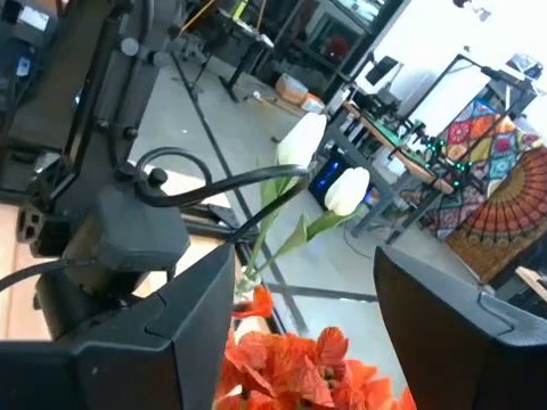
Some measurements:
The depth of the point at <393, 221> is 3.6m.
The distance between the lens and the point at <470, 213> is 4.5m.
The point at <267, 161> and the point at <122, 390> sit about 3.5m from each other.
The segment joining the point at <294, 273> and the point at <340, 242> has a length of 0.9m.
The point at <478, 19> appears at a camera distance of 4.6m.
